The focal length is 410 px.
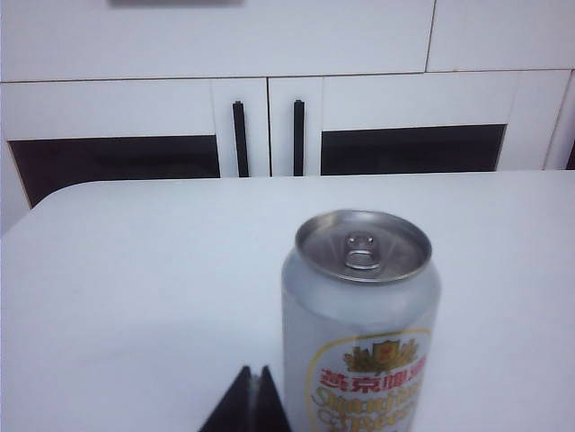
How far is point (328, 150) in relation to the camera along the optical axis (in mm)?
559

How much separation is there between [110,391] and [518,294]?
0.966 feet

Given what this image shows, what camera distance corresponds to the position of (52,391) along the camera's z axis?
0.790 feet

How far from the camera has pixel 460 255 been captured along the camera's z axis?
36.4 centimetres

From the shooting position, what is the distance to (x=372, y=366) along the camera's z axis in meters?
0.16

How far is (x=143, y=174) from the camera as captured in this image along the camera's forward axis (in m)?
0.55

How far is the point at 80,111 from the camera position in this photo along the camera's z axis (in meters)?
0.51

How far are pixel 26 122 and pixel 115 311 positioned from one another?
34.0 cm

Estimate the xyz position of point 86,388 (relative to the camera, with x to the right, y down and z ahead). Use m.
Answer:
(-0.124, 0.102, 0.243)

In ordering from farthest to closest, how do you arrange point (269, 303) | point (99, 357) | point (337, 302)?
point (269, 303) > point (99, 357) > point (337, 302)

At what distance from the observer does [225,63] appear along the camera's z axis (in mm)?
494

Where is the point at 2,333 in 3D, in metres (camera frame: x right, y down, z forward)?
(-0.203, 0.081, 0.283)

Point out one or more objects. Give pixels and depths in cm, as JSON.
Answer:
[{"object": "silver can", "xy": [361, 315], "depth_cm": 15.3}]

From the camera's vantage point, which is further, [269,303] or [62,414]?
[269,303]

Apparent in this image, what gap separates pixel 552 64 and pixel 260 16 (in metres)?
0.38

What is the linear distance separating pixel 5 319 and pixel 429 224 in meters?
0.37

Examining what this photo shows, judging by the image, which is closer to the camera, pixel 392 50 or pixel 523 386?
pixel 523 386

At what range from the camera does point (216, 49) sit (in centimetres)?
48.5
